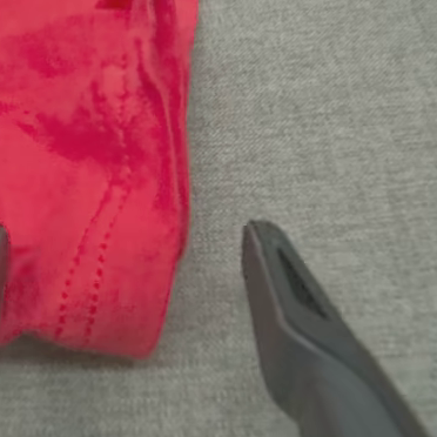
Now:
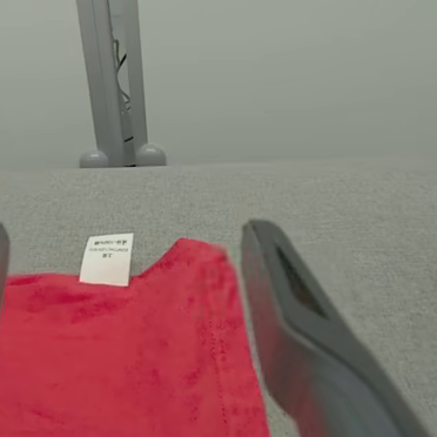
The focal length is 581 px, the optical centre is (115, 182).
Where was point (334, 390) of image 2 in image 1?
on the gripper
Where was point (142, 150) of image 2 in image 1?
out of view
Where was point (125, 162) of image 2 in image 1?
out of view
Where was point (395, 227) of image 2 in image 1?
out of view
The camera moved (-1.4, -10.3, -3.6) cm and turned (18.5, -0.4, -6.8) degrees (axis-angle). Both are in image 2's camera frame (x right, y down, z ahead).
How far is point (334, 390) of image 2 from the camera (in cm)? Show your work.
Match in image 1: it moves with the camera, so can't triangulate
Depth ≈ 7.3 cm
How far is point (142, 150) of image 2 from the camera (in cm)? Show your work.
Match in image 1: out of view, so can't triangulate
Depth ≈ 74.4 cm
